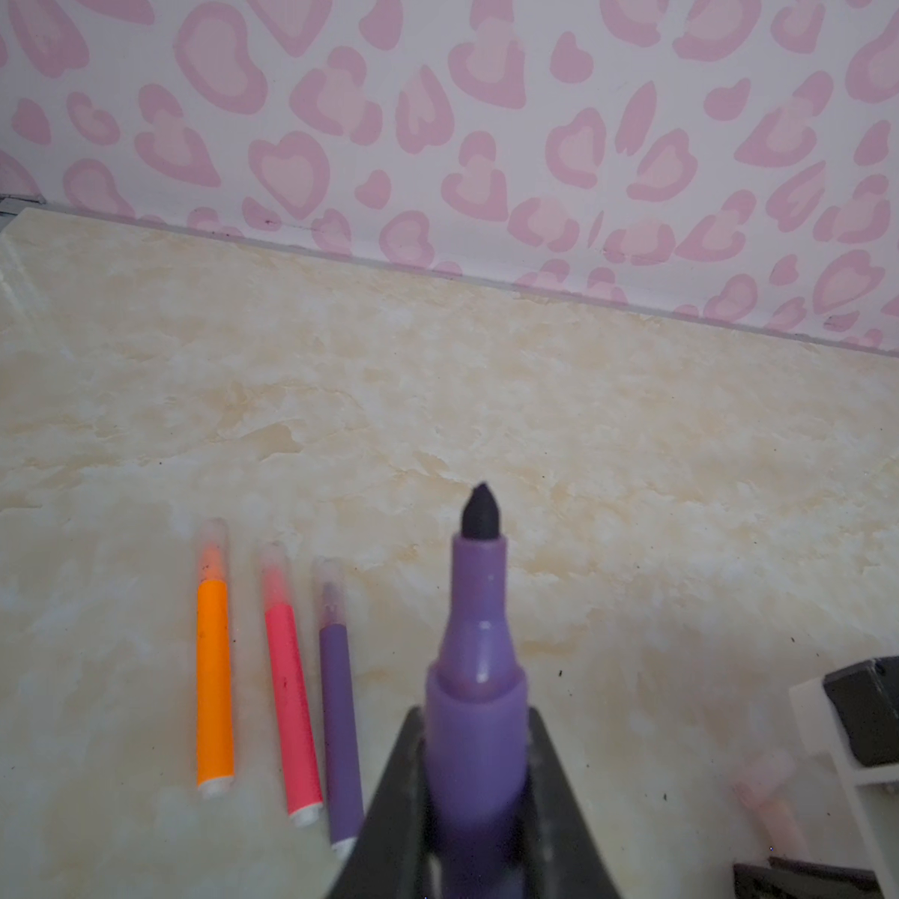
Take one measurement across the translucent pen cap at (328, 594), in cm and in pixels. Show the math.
Physical size ≈ 3.8 cm
Edges: (326, 558), (331, 624)
Size in pixels = sqrt((331 - 326)^2 + (624 - 558)^2) = 66 px
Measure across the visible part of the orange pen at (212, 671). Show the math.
Physical size ≈ 13.9 cm
Edges: (208, 521), (216, 795)
Size in pixels = sqrt((216 - 208)^2 + (795 - 521)^2) = 274 px
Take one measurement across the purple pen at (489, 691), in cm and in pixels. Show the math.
Physical size ≈ 1.4 cm
Edges: (426, 691), (527, 691)
Size in pixels = 527 - 426 = 101 px
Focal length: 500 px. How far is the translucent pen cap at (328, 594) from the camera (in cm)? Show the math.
Depth = focal length * physical size / size in pixels = 500 * 3.8 / 66 = 28.8 cm
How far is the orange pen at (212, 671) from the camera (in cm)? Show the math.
Depth = focal length * physical size / size in pixels = 500 * 13.9 / 274 = 25.4 cm
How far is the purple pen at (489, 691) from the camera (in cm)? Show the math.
Depth = focal length * physical size / size in pixels = 500 * 1.4 / 101 = 6.9 cm
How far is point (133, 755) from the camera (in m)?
0.24
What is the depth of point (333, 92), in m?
0.43
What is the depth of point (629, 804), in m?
0.27
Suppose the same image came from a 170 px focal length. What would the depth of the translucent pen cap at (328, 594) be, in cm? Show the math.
Depth = focal length * physical size / size in pixels = 170 * 3.8 / 66 = 9.8 cm
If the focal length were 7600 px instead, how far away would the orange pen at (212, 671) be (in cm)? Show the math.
Depth = focal length * physical size / size in pixels = 7600 * 13.9 / 274 = 385.5 cm
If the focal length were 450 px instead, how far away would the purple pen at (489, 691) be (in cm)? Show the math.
Depth = focal length * physical size / size in pixels = 450 * 1.4 / 101 = 6.2 cm
